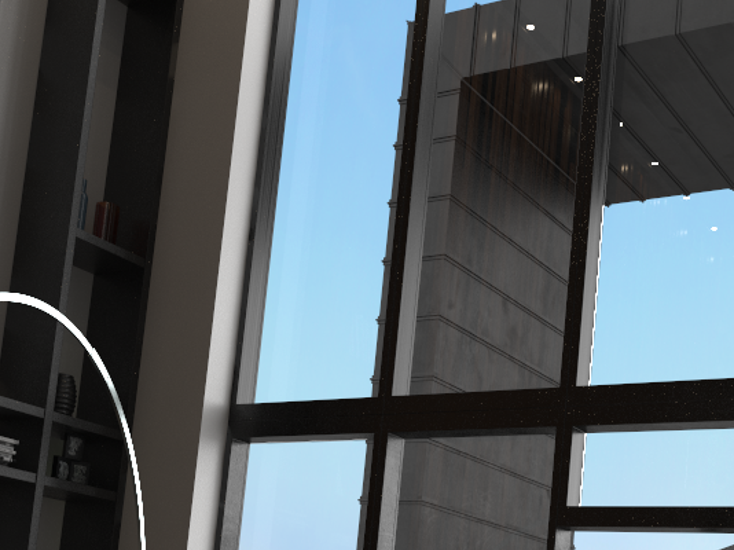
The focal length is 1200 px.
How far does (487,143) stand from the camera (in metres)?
5.32

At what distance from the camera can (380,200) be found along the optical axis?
5.58 metres

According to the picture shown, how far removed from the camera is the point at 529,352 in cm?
486

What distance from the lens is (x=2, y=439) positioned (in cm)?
515

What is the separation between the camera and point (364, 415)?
5.11 m

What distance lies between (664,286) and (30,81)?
3055 mm

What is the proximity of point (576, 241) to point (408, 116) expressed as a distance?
108 cm

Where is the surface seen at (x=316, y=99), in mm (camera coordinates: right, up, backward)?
(-220, 788, -5991)

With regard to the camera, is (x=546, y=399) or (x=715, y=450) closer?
(x=715, y=450)

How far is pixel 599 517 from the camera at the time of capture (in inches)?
170

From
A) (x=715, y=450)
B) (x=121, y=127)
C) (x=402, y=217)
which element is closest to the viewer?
(x=715, y=450)

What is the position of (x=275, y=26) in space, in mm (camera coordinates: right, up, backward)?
(-410, 1126, -6138)

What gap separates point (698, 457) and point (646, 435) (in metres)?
0.23

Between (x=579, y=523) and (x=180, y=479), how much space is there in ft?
6.26

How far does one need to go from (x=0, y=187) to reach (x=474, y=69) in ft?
7.01

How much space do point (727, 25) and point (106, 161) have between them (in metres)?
3.01

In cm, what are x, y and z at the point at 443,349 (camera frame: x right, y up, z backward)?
(32, -31, -511)

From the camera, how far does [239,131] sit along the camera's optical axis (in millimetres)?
5874

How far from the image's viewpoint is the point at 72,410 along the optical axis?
5.56m

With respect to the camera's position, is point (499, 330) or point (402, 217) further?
point (402, 217)

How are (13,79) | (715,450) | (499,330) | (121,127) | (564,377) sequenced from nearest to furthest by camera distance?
(715,450)
(564,377)
(499,330)
(13,79)
(121,127)

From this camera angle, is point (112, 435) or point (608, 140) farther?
point (112, 435)

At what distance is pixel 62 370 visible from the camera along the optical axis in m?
5.82
